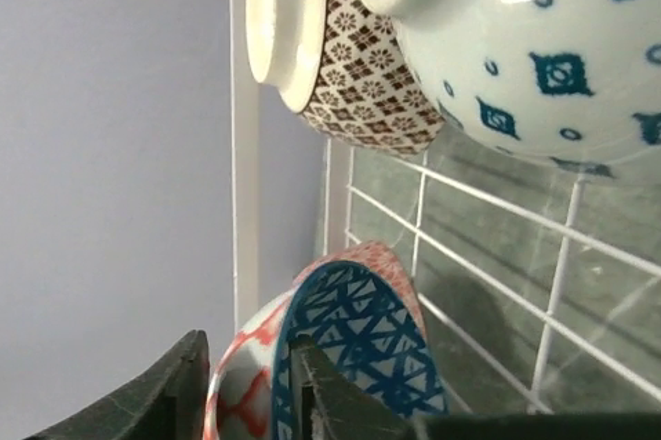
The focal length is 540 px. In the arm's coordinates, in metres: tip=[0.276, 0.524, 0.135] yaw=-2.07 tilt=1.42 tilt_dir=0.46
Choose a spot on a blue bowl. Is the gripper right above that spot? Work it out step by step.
Blue bowl: at (389, 348)
Where the gripper would land: (642, 314)
Error right in the image ≈ -0.046 m
Error up in the image ≈ -0.026 m
Image right, in the arm's axes = (cos(yaw), sin(yaw)) = (cos(-2.07), sin(-2.07)) = (-0.479, -0.878)
Image up, in the arm's axes = (-sin(yaw), cos(yaw)) = (0.878, -0.479)
Move = error right * image right + error up * image up = -0.046 * (-0.479, -0.878) + (-0.026) * (0.878, -0.479) = (-0.001, 0.053) m
Target = tip + move = (0.276, 0.524) + (-0.001, 0.053) = (0.275, 0.577) m
Length of the move = sqrt((-0.001)^2 + 0.053^2) = 0.053 m
Lined up (within 0.02 m)? 0.053 >= 0.02, so no
